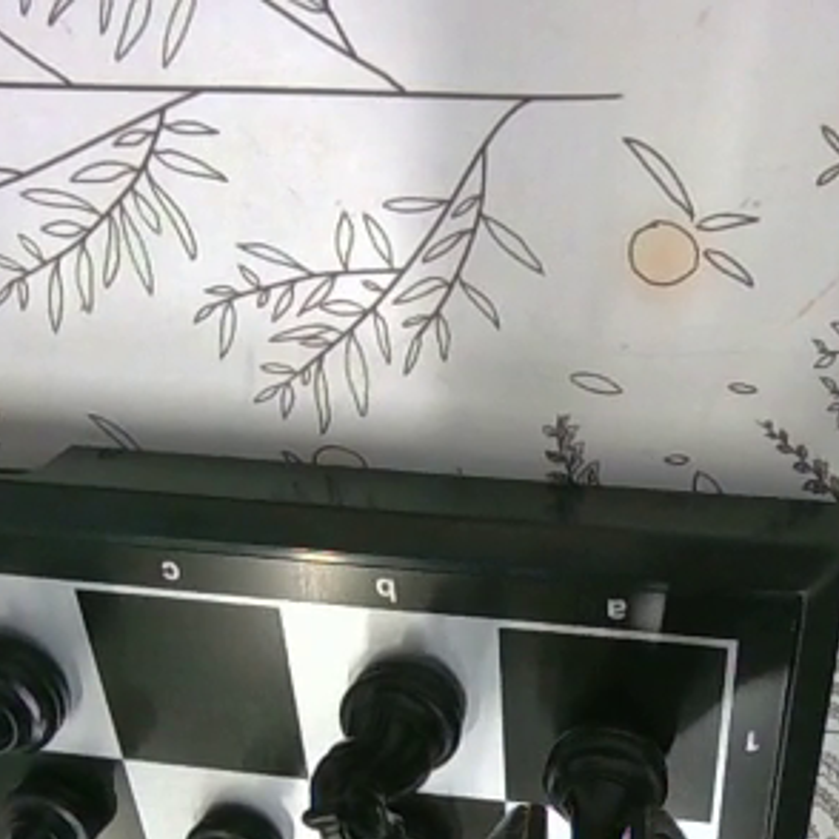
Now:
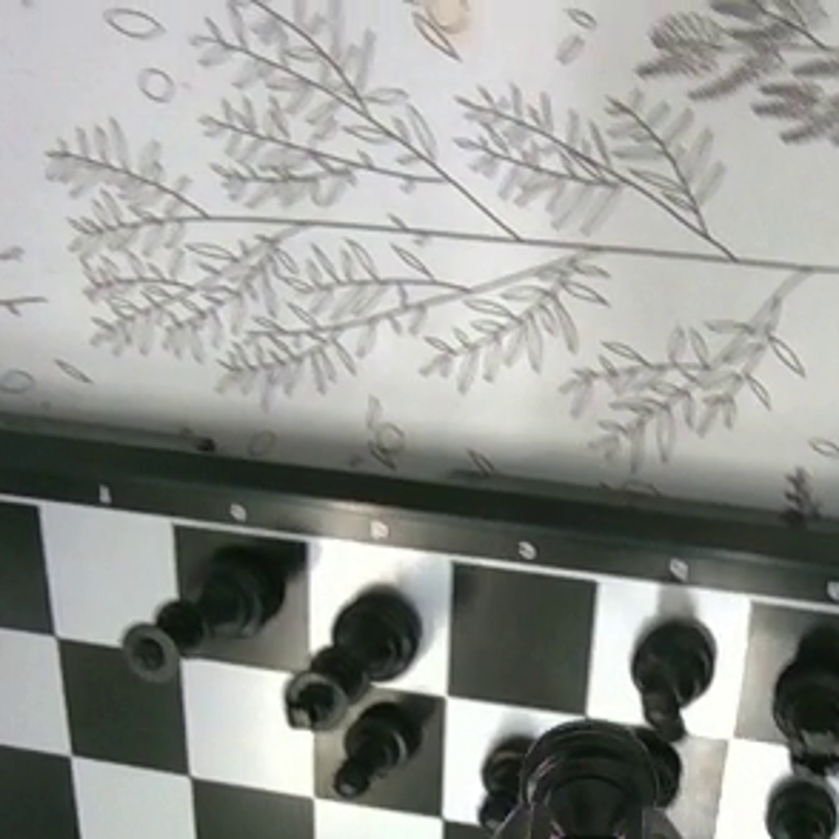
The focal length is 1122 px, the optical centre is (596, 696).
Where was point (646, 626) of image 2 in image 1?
[360, 664]
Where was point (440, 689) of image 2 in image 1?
[113, 750]
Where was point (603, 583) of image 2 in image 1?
[287, 610]
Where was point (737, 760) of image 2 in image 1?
hidden
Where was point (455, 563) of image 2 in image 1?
[79, 592]
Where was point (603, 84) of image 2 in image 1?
out of view
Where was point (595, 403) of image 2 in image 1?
[246, 337]
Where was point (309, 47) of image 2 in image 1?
out of view
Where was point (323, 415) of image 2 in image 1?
out of view
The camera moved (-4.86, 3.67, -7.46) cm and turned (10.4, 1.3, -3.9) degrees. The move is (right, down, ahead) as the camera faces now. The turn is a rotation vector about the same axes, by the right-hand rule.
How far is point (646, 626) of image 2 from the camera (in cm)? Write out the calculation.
Match in image 1: (360, 664)
Lens distortion: small
Corrected for the turn = (360, 664) rotated by (-10.4, -1.3, 3.9) degrees = (326, 852)
Parallax in x = 326 - 646 = -320 px
Pixels from centre = 326 - 596 = -270 px
Depth = (focal length * move right - pixels from centre * move ahead) / parallax = (1122 * (-4.86) - (-270) * (-7.46)) / (-320) = (-5452.92 - 2014.2) / (-320) = -7467.12 / (-320) = 23.3 cm
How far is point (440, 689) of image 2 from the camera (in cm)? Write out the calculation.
Match in image 1: (113, 750)
Lens distortion: small
Corrected for the turn = (113, 750) rotated by (-10.4, -1.3, 3.9) degrees = (61, 924)
Parallax in x = 61 - 440 = -379 px
Pixels from centre = 61 - 596 = -535 px
Depth = (focal length * move right - pixels from centre * move ahead) / parallax = (1122 * (-4.86) - (-535) * (-7.46)) / (-379) = (-5452.92 - 3991.1) / (-379) = -9444.02 / (-379) = 24.9 cm
